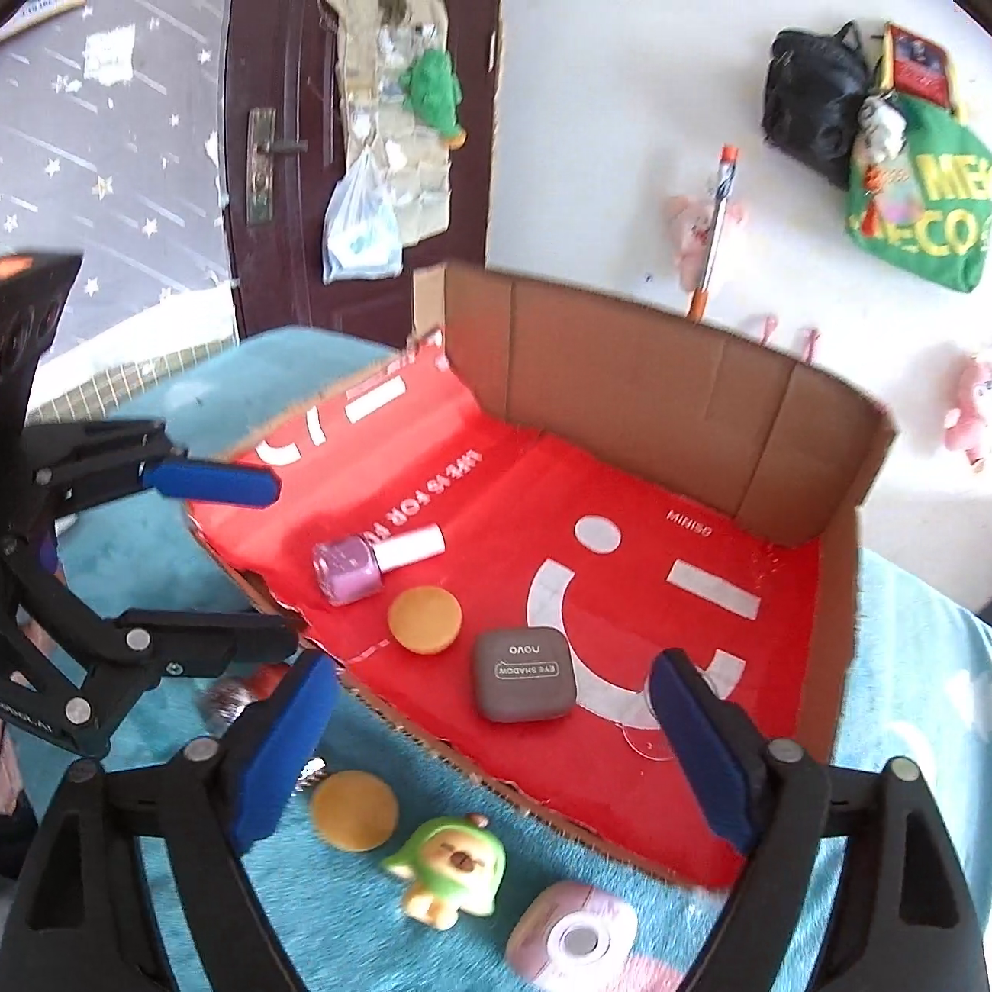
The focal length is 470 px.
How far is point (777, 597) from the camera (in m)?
0.269
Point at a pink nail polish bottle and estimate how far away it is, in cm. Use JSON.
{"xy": [368, 565], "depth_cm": 25.3}
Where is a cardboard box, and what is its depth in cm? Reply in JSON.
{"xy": [651, 359], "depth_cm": 29.4}
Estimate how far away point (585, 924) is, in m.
0.126
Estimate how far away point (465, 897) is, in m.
0.132
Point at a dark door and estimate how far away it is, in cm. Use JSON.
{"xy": [307, 153], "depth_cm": 68.4}
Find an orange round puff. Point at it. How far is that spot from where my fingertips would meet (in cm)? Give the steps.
Where the fingertips would meet: at (495, 658), depth ≈ 12.9 cm
Orange round puff: at (423, 620), depth ≈ 23.1 cm
Forward = object depth − fingertip depth = 23.1 − 12.9 = 10.2 cm
Right of the fingertips ≈ -3.5 cm
Down from the fingertips ≈ 0.9 cm
Distance = √(forward² + right² + down²) = √(10.2² + (-3.5)² + 0.9²) = 10.8 cm
